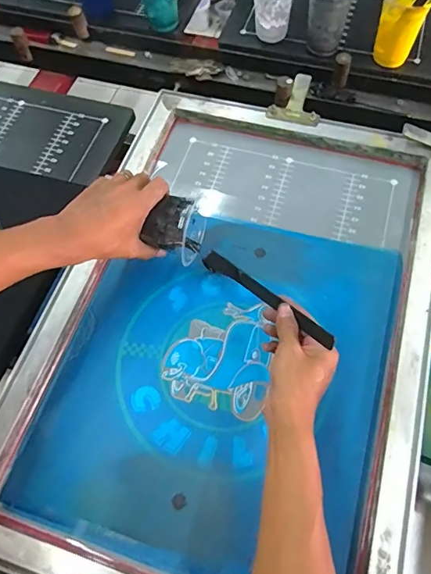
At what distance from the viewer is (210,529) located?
0.479 metres

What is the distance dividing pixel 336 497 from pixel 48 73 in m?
0.854

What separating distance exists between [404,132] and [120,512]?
0.624m

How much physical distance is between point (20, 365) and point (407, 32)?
76.8 cm

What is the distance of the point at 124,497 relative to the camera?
0.504 m

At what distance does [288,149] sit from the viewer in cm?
68.6

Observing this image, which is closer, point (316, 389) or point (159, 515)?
point (316, 389)

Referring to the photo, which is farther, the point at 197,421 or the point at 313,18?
the point at 313,18

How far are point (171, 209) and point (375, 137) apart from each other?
0.357 meters

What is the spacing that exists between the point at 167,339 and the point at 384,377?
0.271 meters

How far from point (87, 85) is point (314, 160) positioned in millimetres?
459

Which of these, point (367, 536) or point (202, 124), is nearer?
point (367, 536)

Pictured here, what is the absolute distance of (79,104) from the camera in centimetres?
76.5

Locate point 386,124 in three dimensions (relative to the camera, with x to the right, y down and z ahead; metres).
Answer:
(0.260, -0.248, 0.651)

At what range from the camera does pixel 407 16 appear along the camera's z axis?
66.4 cm

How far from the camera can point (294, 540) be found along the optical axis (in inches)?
14.43

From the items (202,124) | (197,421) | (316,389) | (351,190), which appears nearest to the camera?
(316,389)

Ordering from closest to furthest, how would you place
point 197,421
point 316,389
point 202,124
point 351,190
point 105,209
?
point 316,389 → point 105,209 → point 197,421 → point 351,190 → point 202,124

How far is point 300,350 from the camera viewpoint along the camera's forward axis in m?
0.442

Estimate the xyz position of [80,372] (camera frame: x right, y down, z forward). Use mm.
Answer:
(-169, 107, 561)

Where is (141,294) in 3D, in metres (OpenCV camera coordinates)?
(-0.100, 0.009, 0.596)

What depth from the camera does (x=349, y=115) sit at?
2.207 ft

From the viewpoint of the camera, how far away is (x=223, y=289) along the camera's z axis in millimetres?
590
